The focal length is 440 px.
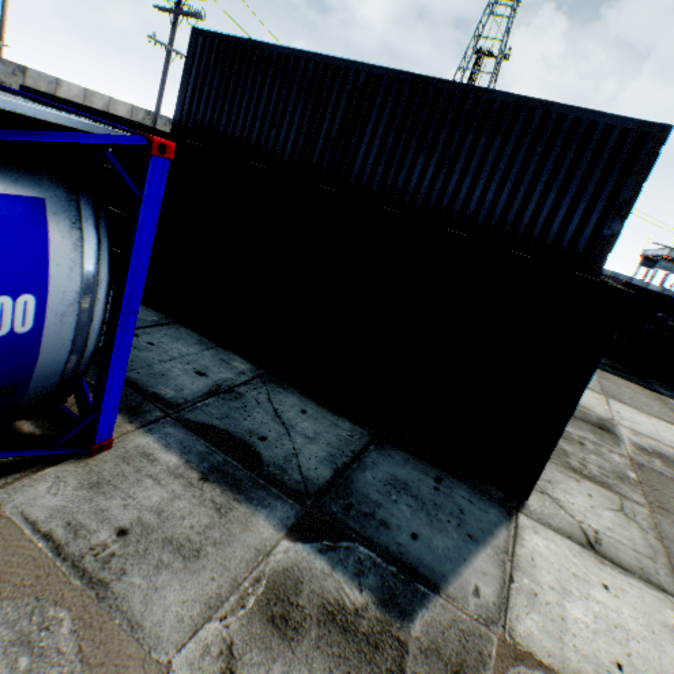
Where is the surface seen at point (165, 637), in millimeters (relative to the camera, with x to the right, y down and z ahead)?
(-1148, 1985, 3065)

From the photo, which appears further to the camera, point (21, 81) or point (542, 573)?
point (21, 81)

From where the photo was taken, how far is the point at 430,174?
32.3 ft

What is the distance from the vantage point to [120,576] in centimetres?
333

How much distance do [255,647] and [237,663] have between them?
16 centimetres

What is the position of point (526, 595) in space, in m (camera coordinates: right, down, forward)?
(1.84, 2.49, 4.48)

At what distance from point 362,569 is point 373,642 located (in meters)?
0.63

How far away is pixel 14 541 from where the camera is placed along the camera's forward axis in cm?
331

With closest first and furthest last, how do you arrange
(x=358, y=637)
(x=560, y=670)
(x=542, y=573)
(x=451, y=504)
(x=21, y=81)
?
(x=358, y=637), (x=560, y=670), (x=542, y=573), (x=451, y=504), (x=21, y=81)

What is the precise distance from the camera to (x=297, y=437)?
5667 millimetres

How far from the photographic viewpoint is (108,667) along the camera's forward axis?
2811mm

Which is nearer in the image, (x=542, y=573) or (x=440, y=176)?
(x=542, y=573)

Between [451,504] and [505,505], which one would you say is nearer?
[451,504]

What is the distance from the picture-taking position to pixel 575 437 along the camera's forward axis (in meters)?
8.69

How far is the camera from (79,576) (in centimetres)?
323

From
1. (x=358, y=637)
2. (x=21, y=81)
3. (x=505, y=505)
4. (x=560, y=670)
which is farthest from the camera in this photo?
(x=21, y=81)

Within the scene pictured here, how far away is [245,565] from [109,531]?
1130 millimetres

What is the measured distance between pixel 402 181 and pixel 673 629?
881 cm

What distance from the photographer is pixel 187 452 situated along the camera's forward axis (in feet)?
15.6

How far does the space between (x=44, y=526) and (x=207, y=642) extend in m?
1.56

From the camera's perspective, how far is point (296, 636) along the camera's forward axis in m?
3.37

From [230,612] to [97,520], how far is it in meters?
1.32

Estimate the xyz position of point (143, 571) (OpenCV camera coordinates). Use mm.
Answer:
(-1463, 1746, 3427)
